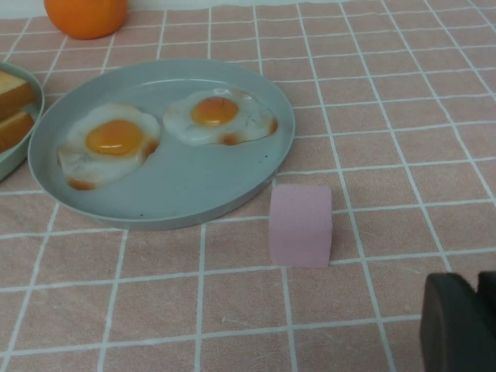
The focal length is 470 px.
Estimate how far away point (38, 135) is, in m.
0.334
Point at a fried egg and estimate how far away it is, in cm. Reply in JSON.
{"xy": [113, 137], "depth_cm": 34.3}
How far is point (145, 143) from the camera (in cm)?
34.5
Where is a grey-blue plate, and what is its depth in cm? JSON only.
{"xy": [194, 182], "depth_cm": 31.8}
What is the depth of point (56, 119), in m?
0.353
